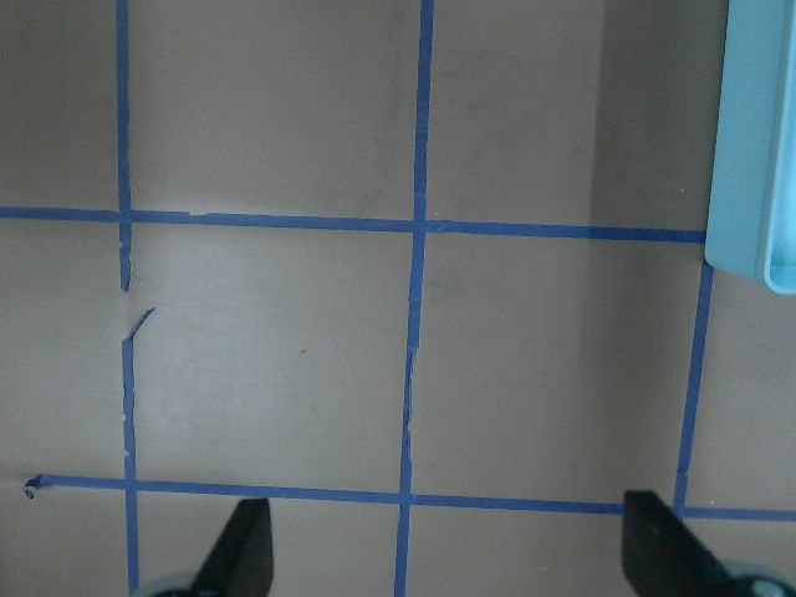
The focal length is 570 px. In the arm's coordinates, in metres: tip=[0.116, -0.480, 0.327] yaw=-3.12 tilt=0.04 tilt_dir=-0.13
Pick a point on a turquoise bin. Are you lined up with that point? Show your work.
Turquoise bin: at (750, 243)
Going straight down, the gripper lands at: (430, 332)
Offset right in the picture: about 0.223 m
Offset up in the picture: about 0.070 m
Picture right, in the arm's axes = (cos(yaw), sin(yaw)) = (cos(-3.12), sin(-3.12)) = (-1.000, -0.022)
Picture up, in the arm's axes = (-sin(yaw), cos(yaw)) = (0.022, -1.000)
Move = offset right * picture right + offset up * picture up = 0.223 * (-1.000, -0.022) + 0.070 * (0.022, -1.000) = (-0.221, -0.075) m
New position = tip + move = (0.116, -0.480) + (-0.221, -0.075) = (-0.105, -0.555) m
Distance to move = sqrt((-0.221)^2 + (-0.075)^2) = 0.233 m
Lined up (within 0.02 m)? 0.233 >= 0.02, so no
